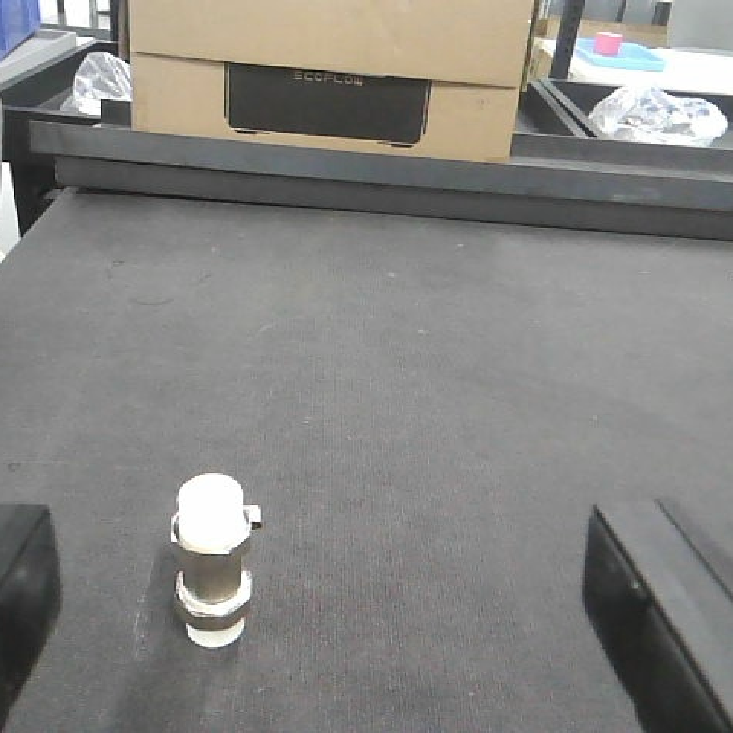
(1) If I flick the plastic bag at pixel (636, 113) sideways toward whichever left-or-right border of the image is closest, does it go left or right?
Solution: right
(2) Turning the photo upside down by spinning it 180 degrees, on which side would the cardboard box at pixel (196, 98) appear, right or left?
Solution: right
